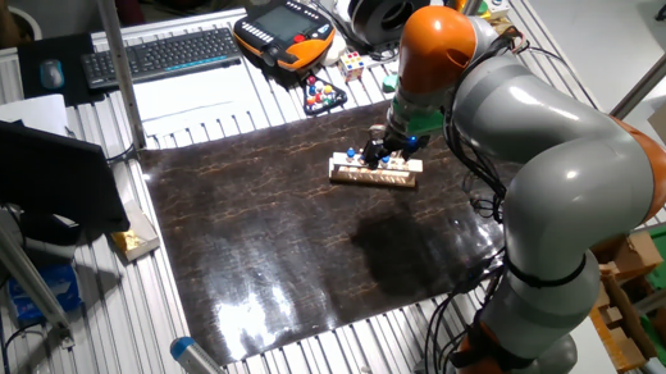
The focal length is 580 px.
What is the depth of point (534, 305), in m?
0.848
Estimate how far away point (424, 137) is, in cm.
127.0
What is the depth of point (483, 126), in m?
0.848
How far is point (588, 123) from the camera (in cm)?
78.1
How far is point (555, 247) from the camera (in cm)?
73.3
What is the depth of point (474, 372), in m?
0.955
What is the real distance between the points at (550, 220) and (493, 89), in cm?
23.8
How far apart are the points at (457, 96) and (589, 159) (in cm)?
24.4
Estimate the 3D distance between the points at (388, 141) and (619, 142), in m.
0.558
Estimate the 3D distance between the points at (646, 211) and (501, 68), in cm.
28.9
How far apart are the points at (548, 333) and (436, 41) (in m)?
0.491
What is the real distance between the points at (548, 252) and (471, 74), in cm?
30.4
